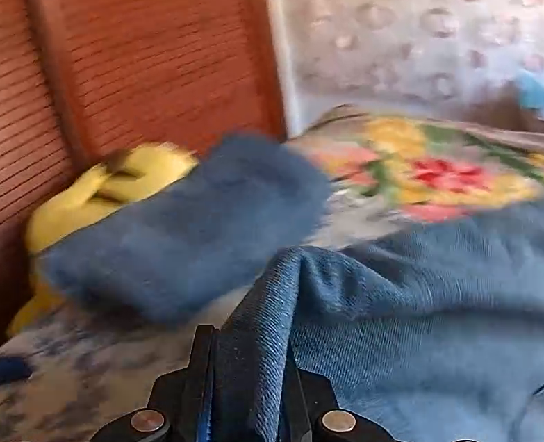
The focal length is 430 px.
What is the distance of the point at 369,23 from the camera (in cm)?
191.1

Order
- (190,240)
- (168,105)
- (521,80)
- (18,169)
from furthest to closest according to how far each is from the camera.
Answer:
(521,80) > (168,105) > (18,169) > (190,240)

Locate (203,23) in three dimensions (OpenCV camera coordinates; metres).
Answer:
(-0.174, -0.529, 1.077)

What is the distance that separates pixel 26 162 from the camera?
751mm

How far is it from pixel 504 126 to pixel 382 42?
0.701 metres

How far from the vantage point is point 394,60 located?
76.69 inches

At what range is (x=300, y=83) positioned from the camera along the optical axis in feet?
7.475

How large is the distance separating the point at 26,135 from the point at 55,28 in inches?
8.78

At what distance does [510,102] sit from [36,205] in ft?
6.269

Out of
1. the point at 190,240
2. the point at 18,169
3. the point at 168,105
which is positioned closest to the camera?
the point at 190,240

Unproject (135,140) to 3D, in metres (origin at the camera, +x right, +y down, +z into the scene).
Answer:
(-0.312, -0.188, 0.966)

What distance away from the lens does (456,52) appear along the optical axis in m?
1.769

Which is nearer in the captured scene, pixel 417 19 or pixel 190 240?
pixel 190 240

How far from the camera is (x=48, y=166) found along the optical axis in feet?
2.619

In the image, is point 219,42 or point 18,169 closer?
point 18,169

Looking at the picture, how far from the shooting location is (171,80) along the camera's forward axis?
102.3 centimetres

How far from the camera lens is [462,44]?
173.6 centimetres

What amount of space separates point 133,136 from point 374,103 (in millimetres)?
1485

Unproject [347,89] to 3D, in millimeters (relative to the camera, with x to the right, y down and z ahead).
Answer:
(394, -670, 2160)

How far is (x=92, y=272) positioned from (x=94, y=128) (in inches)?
22.48

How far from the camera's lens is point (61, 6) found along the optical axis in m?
0.722

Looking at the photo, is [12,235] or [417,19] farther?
[417,19]

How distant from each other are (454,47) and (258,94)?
3.454ft
